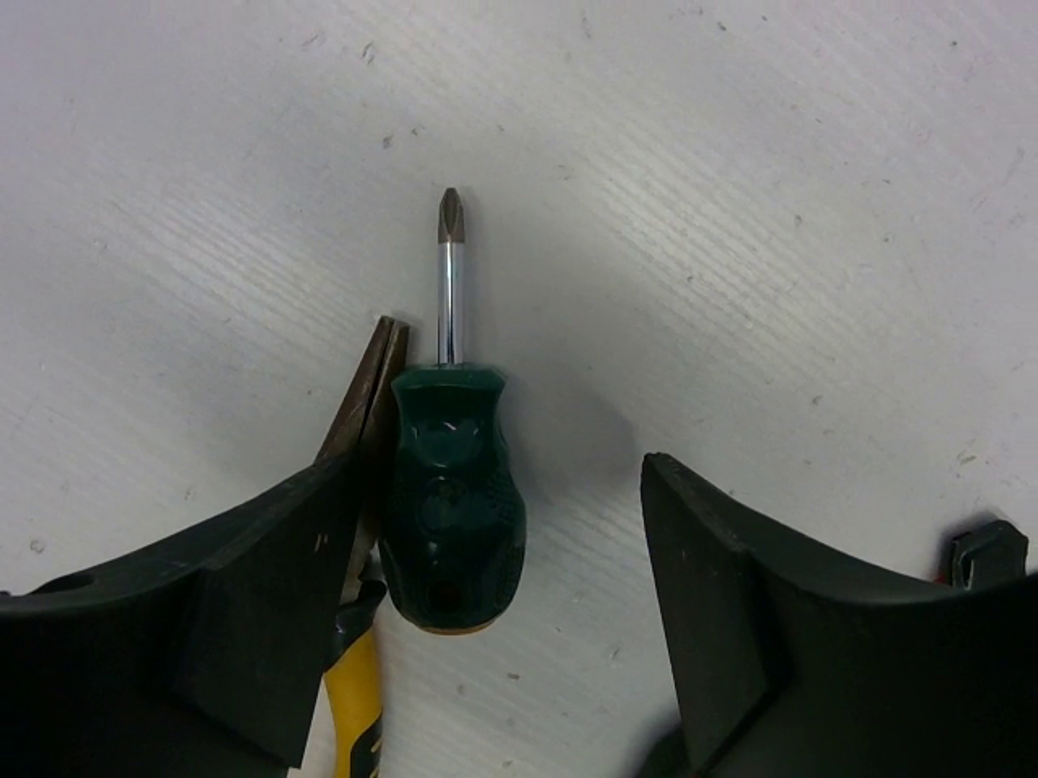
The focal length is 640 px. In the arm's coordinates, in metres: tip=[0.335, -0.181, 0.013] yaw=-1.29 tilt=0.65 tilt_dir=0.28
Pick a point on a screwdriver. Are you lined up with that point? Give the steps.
Screwdriver: pixel (451, 504)
Where the gripper would land if lowered straight down: (498, 467)
Gap right in the image ≈ -0.009 m
Gap up in the image ≈ -0.002 m
Image right, in the arm's axes = (cos(yaw), sin(yaw)) = (cos(-1.29), sin(-1.29)) = (0.277, -0.961)
Image up, in the arm's axes = (-sin(yaw), cos(yaw)) = (0.961, 0.277)
Move = gap right · image right + gap up · image up = -0.009 · (0.277, -0.961) + (-0.002) · (0.961, 0.277) = (-0.004, 0.008) m
New position = tip + move = (0.335, -0.181) + (-0.004, 0.008) = (0.331, -0.173) m
Distance to move = √((-0.004)² + 0.008²) = 0.009 m
Lined up (within 0.02 m)? 0.009 < 0.02, so yes
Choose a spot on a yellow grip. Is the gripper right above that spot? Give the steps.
Yellow grip: pixel (359, 713)
Where the gripper would land if lowered straight down: (498, 467)
Gap right in the image ≈ -0.037 m
Gap up in the image ≈ -0.068 m
Image right, in the arm's axes = (cos(yaw), sin(yaw)) = (cos(-1.29), sin(-1.29)) = (0.277, -0.961)
Image up, in the arm's axes = (-sin(yaw), cos(yaw)) = (0.961, 0.277)
Move = gap right · image right + gap up · image up = -0.037 · (0.277, -0.961) + (-0.068) · (0.961, 0.277) = (-0.076, 0.017) m
New position = tip + move = (0.335, -0.181) + (-0.076, 0.017) = (0.259, -0.164) m
Distance to move = √((-0.076)² + 0.017²) = 0.078 m
Lined up (within 0.02 m)? 0.078 ≥ 0.02, so no
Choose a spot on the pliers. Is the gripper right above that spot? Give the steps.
Pliers: pixel (365, 397)
Where the gripper would land if lowered straight down: (498, 467)
Gap right in the image ≈ -0.030 m
Gap up in the image ≈ 0.017 m
Image right, in the arm's axes = (cos(yaw), sin(yaw)) = (cos(-1.29), sin(-1.29)) = (0.277, -0.961)
Image up, in the arm's axes = (-sin(yaw), cos(yaw)) = (0.961, 0.277)
Move = gap right · image right + gap up · image up = -0.030 · (0.277, -0.961) + 0.017 · (0.961, 0.277) = (0.008, 0.034) m
New position = tip + move = (0.335, -0.181) + (0.008, 0.034) = (0.343, -0.147) m
Distance to move = √(0.008² + 0.034²) = 0.035 m
Lined up (within 0.02 m)? 0.035 ≥ 0.02, so no
